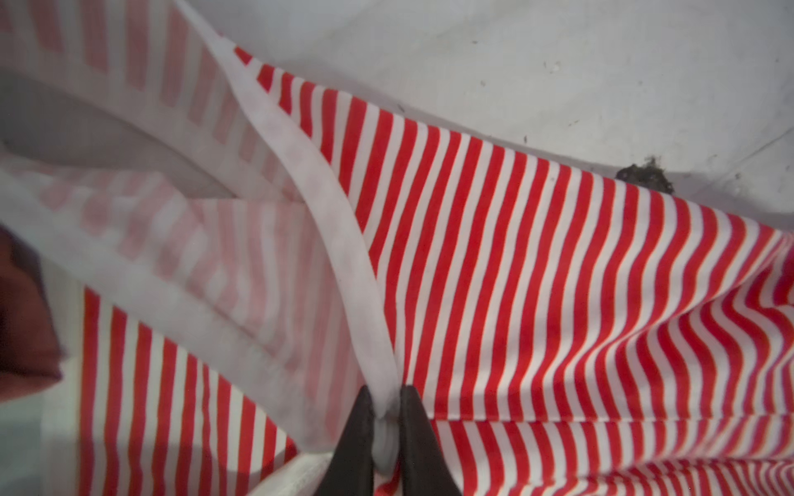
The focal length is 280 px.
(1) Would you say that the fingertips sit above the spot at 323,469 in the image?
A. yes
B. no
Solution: A
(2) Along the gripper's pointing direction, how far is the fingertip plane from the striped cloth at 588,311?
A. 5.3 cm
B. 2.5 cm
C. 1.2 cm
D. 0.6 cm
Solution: B
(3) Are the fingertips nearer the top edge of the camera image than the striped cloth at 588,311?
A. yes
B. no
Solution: B
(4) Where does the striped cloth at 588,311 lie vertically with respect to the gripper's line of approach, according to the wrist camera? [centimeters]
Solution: up 1.6 cm
